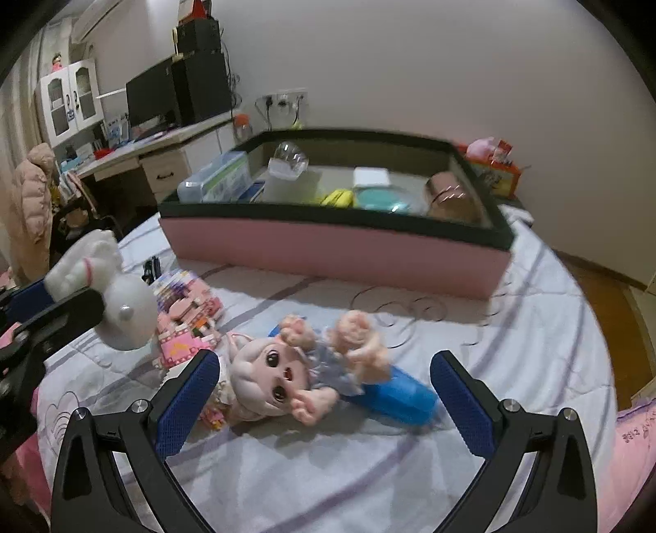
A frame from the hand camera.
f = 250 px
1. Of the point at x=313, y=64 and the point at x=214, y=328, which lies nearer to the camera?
The point at x=214, y=328.
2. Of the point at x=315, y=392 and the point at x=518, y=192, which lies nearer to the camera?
The point at x=315, y=392.
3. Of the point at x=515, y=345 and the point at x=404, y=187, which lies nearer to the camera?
The point at x=515, y=345.
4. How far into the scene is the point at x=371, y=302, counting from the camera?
Roughly 16.7 centimetres.
